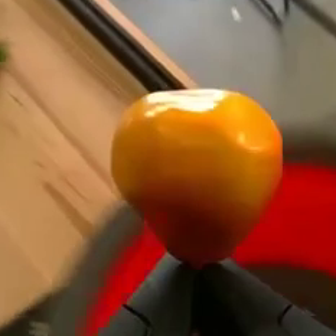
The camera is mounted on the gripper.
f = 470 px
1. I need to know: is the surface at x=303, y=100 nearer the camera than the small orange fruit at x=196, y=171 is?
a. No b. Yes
a
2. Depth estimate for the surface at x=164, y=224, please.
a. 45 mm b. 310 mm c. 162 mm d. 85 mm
d
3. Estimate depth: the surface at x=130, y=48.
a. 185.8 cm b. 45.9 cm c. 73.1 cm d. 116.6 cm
b
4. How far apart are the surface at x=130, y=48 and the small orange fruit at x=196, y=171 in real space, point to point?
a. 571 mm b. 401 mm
b
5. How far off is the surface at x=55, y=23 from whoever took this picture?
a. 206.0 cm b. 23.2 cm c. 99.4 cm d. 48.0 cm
d
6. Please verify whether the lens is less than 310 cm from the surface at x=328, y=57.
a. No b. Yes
b
